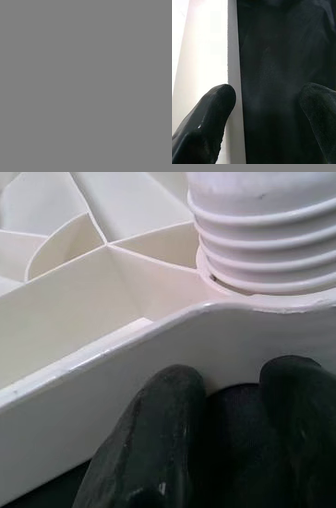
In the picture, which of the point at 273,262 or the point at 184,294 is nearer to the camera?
the point at 273,262

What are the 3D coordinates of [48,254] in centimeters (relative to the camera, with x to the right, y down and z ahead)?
(-4.1, -2.9, 13.3)

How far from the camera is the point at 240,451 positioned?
94 millimetres

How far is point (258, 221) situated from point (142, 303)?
0.066 m

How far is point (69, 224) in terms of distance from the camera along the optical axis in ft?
0.439

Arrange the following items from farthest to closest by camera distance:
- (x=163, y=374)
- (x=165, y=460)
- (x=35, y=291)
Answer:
1. (x=35, y=291)
2. (x=163, y=374)
3. (x=165, y=460)

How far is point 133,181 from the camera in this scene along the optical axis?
203mm

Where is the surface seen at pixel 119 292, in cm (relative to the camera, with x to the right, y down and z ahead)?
(-1.6, -1.6, 13.0)

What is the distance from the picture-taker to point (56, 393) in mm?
83

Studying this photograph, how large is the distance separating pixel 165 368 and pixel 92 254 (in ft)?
0.170

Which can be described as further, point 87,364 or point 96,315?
point 96,315

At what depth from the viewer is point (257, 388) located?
0.104 metres

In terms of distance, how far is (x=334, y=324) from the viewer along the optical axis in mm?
78

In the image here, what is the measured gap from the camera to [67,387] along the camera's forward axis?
0.272 feet

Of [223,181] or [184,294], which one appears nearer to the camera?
[223,181]

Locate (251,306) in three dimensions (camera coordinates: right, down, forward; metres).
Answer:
(0.018, -0.007, 0.079)

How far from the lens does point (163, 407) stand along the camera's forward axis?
0.070 m

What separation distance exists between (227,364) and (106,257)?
5.3cm

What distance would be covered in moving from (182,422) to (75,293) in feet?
0.235

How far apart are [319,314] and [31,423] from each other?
2.60 inches

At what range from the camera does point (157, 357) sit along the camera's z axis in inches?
3.42

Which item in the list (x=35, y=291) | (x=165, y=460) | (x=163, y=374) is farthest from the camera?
(x=35, y=291)

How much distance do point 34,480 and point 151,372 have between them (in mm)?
43
